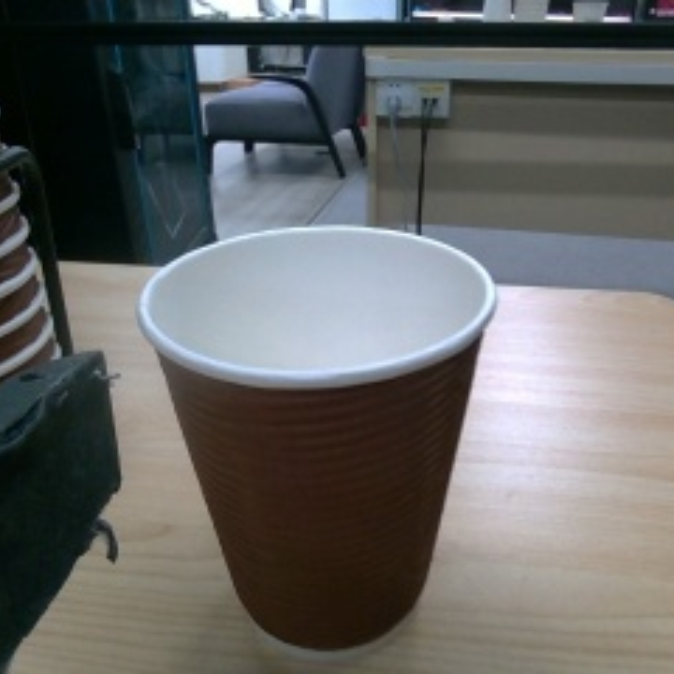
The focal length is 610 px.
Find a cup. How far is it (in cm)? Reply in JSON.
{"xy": [321, 464], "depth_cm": 13.3}
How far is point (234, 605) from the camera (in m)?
0.197
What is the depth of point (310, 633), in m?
0.173
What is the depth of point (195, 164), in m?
2.154
